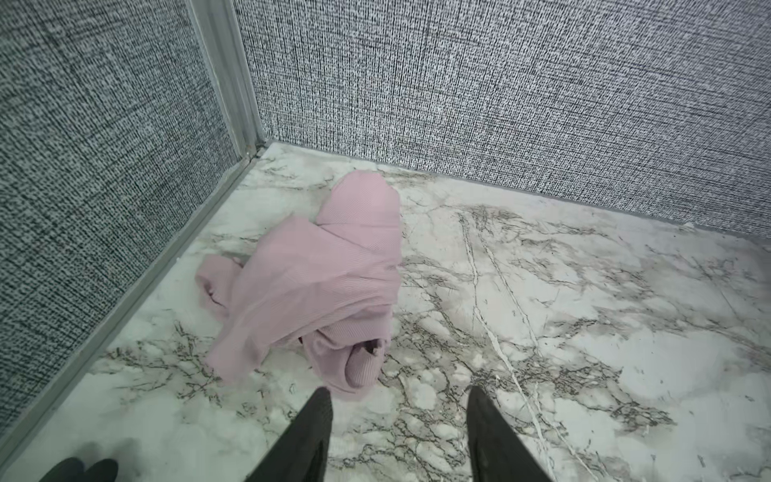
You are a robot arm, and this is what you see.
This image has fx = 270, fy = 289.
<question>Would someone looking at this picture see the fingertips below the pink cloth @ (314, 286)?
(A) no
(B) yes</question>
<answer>B</answer>
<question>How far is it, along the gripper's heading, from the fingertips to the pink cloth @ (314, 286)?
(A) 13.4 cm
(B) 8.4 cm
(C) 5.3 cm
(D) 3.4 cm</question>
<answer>A</answer>
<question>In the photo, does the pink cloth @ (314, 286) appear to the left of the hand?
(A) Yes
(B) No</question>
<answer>A</answer>
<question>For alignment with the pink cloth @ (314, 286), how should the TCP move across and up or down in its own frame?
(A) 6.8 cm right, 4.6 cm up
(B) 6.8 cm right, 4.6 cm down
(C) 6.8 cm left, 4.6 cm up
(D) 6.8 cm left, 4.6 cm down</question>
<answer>D</answer>
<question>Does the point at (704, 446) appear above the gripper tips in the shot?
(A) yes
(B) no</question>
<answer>B</answer>
